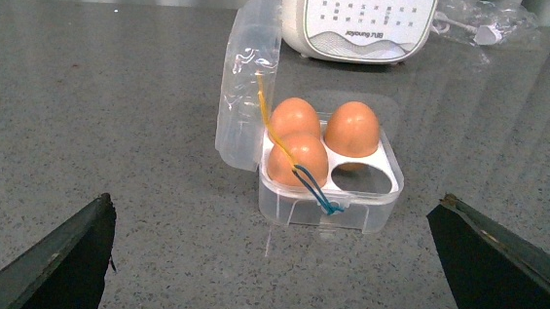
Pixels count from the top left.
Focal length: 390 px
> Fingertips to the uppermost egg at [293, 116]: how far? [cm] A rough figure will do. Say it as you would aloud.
nineteen centimetres
